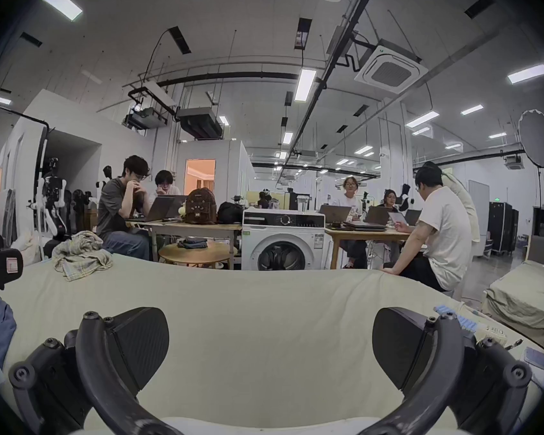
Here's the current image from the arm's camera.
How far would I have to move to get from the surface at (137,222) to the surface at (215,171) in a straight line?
Somewhere around 5.09 metres.
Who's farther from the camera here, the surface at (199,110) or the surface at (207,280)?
The surface at (199,110), it's more distant.
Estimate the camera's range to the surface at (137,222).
About 1.17 metres from the camera.
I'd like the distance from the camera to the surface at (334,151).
7.80 metres or so.
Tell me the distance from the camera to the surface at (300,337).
That's 0.39 metres.
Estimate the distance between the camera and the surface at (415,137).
It's roughly 5.31 metres from the lens.
